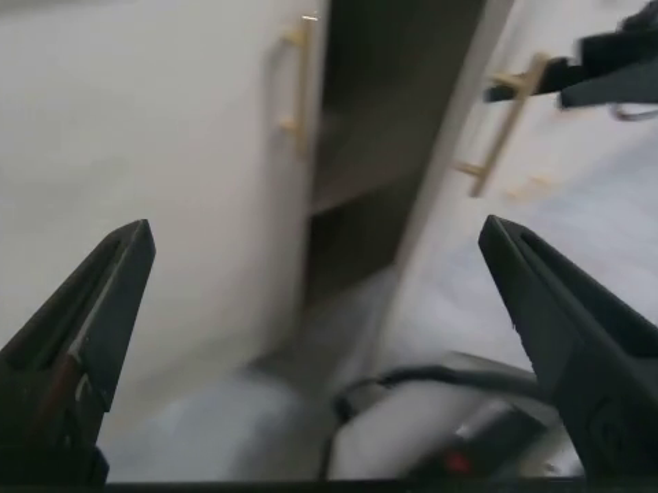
The spot at x=213, y=45 is at a depth of 12.7 inches.
The camera sees the spot at x=587, y=189 at a depth of 50.4 inches.
The camera is separated from the spot at x=243, y=160 by 16.9 inches.
Seen from the camera, the spot at x=596, y=180 lies at a depth of 51.5 inches.
The depth of the spot at x=306, y=433 is 31.6 inches.
